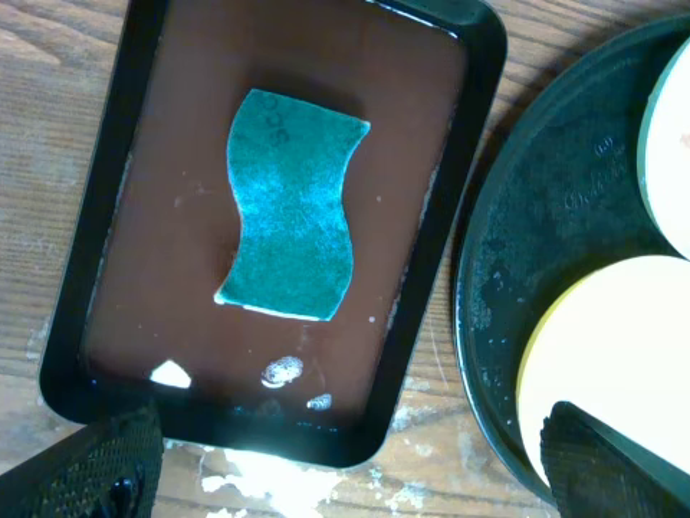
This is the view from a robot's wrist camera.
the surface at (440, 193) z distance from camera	11.2 inches
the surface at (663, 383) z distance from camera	13.5 inches
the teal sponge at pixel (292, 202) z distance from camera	10.0 inches
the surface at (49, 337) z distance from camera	9.3 inches
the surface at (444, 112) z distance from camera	11.1 inches
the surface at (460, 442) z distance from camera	12.9 inches
